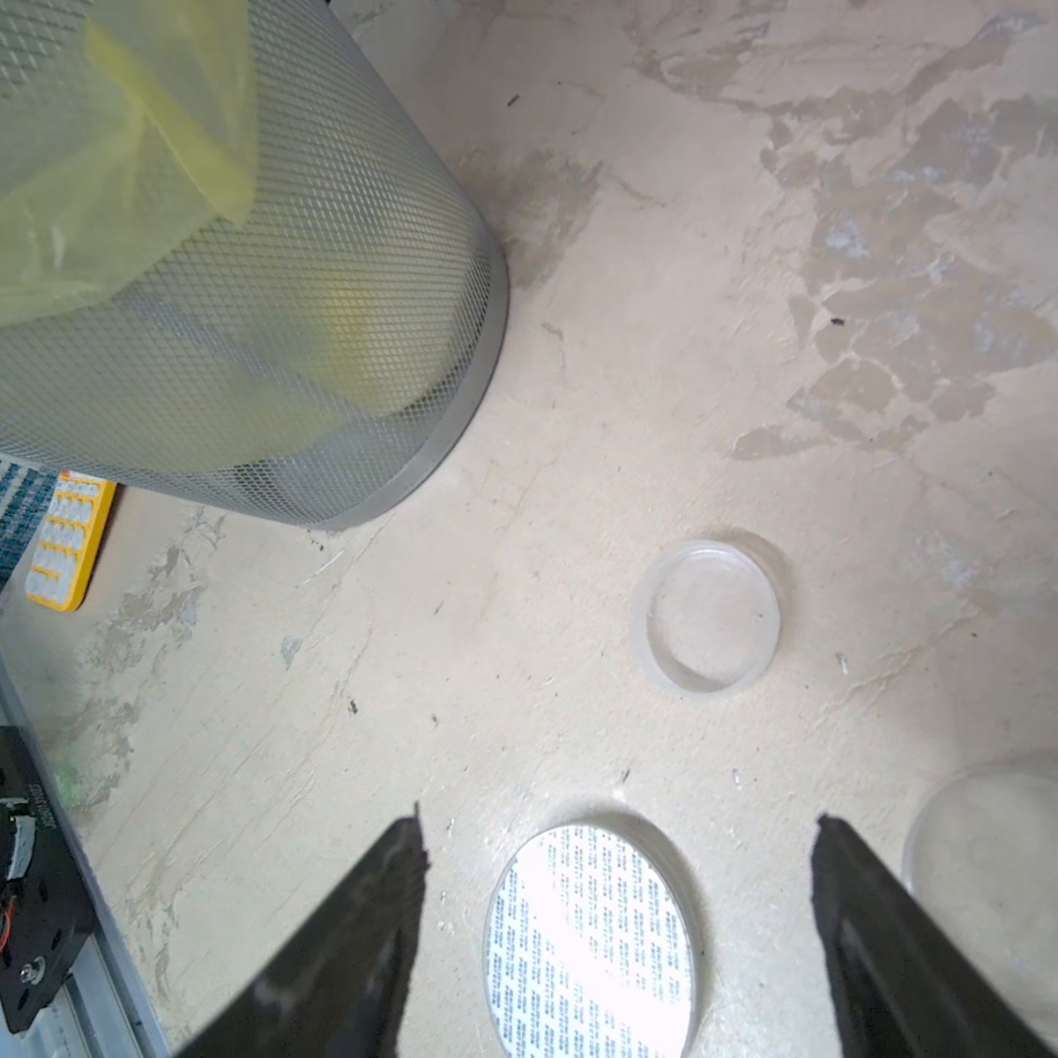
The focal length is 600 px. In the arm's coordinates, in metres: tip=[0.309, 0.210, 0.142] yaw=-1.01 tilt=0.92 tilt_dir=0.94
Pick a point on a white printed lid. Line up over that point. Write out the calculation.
White printed lid: at (594, 924)
Spot straight below the gripper: (786, 814)
Offset right in the picture ≈ -0.071 m
Offset up in the picture ≈ -0.036 m
Picture right, in the arm's axes = (cos(yaw), sin(yaw)) = (cos(-1.01), sin(-1.01)) = (0.532, -0.847)
Picture up, in the arm's axes = (-sin(yaw), cos(yaw)) = (0.847, 0.532)
Move = offset right × picture right + offset up × picture up = -0.071 × (0.532, -0.847) + (-0.036) × (0.847, 0.532) = (-0.068, 0.041) m
Target = tip + move = (0.309, 0.210) + (-0.068, 0.041) = (0.241, 0.251) m
Length of the move = √((-0.068)² + 0.041²) = 0.079 m
Lined up to begin with (within 0.02 m)? 0.079 ≥ 0.02, so no
